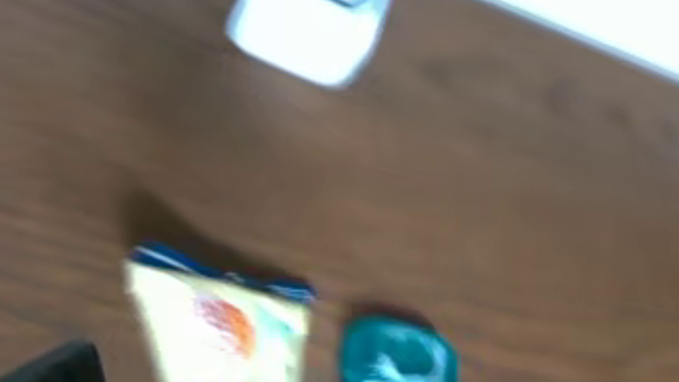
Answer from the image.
> how far between pixel column 449, row 103 and pixel column 30, row 257
1) 32.7 centimeters 2) 18.8 centimeters
1) 32.7 centimeters
> Pixel column 265, row 9 to pixel column 214, row 299, how far?
1) 19.4 centimeters 2) 8.9 centimeters 3) 13.2 centimeters 4) 28.6 centimeters
1) 19.4 centimeters
> Which of the two, pixel column 214, row 299 or pixel column 415, row 322, is further from the camera?
1) pixel column 214, row 299 2) pixel column 415, row 322
2) pixel column 415, row 322
> pixel column 187, row 158 or pixel column 449, row 103 nearer to camera
1) pixel column 187, row 158 2) pixel column 449, row 103
1) pixel column 187, row 158
> Pixel column 529, row 332 — depth?
1) 106.8 centimeters 2) 51.6 centimeters
2) 51.6 centimeters
